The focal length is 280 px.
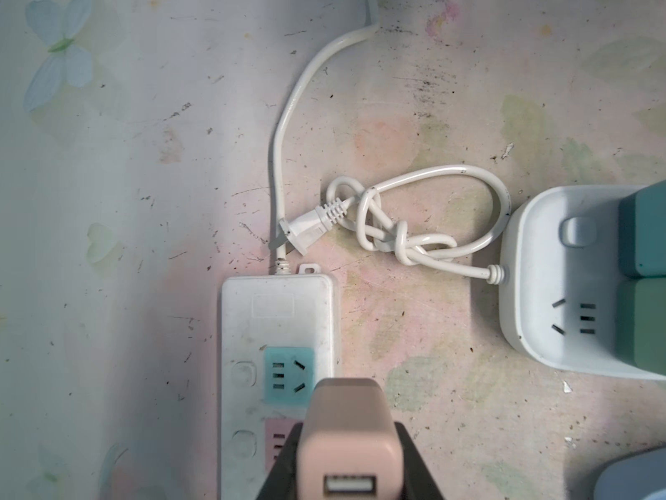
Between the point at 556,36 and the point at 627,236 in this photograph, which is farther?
the point at 556,36

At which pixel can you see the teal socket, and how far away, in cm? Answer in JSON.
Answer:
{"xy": [289, 372], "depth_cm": 17.7}

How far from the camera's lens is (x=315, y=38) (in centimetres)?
23.5

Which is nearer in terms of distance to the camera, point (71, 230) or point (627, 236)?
point (627, 236)

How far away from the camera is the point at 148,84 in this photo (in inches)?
10.47

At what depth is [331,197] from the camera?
0.207 metres

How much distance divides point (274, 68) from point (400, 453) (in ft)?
0.861

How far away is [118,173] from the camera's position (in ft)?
0.863

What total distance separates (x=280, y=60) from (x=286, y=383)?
9.16 inches

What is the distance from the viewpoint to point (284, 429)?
17.3cm

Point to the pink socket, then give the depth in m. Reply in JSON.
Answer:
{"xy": [275, 436], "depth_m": 0.174}

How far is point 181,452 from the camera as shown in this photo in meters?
0.221

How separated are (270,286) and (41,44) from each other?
335 millimetres

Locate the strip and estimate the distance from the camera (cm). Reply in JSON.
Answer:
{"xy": [277, 311], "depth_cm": 18.3}

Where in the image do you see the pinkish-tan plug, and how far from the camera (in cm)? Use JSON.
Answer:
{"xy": [349, 428], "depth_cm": 6.6}

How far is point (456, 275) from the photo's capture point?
0.624 ft

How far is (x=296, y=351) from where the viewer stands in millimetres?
177

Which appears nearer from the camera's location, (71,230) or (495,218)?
(495,218)

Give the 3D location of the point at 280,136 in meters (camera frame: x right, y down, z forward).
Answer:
(-0.038, -0.078, 0.214)

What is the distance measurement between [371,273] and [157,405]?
202 millimetres

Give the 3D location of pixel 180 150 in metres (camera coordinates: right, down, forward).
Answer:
(-0.129, -0.079, 0.251)
